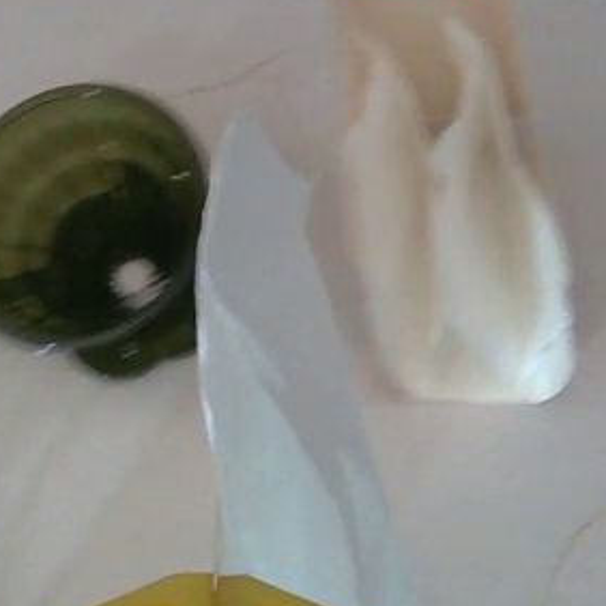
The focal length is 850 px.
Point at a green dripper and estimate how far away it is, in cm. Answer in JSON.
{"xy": [78, 226], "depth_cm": 36.6}
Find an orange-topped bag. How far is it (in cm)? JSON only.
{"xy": [452, 231], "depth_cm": 27.0}
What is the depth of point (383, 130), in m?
0.267
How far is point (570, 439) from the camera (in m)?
0.333
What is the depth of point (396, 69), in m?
0.265
